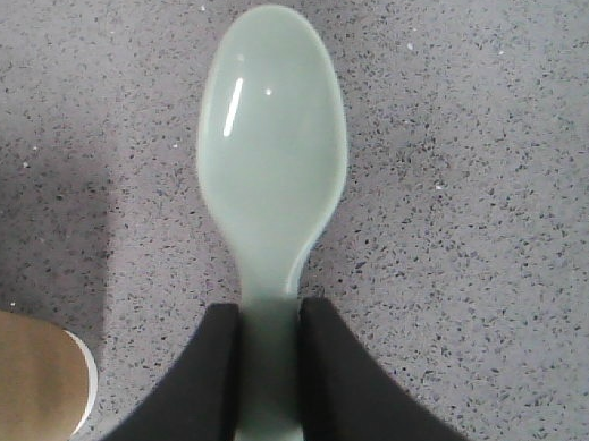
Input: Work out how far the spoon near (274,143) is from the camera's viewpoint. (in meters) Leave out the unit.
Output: 0.129
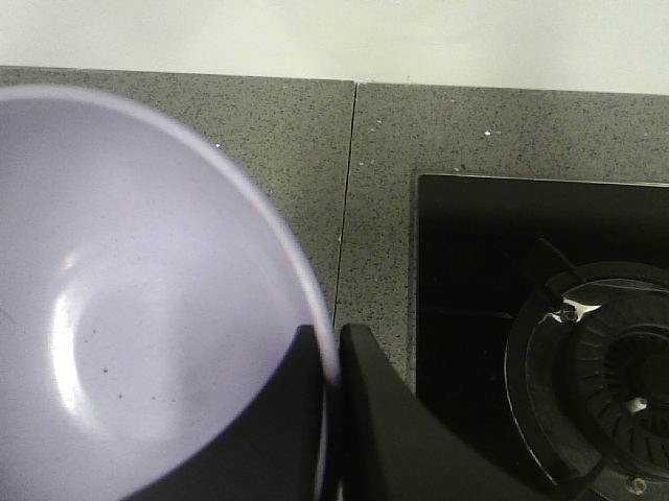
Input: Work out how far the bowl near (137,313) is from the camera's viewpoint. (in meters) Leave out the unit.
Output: 0.155
